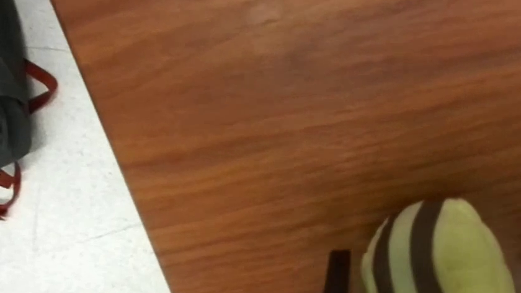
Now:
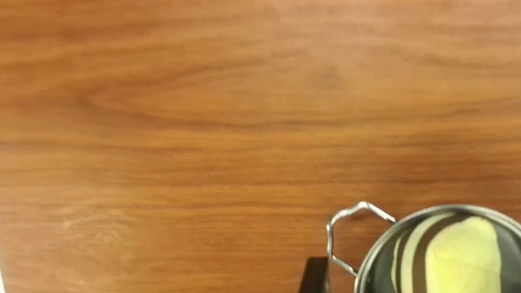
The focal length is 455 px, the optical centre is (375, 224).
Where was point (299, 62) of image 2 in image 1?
out of view
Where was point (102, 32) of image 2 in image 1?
out of view
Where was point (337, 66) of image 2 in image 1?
out of view
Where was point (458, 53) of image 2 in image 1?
out of view
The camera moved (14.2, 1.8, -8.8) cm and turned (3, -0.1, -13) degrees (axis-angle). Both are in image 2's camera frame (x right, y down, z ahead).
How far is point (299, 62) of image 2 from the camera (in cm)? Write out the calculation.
In image 1: out of view, so can't triangulate
Estimated depth ≈ 24.0 cm
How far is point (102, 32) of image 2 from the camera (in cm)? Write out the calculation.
In image 1: out of view, so can't triangulate
Estimated depth ≈ 24.6 cm
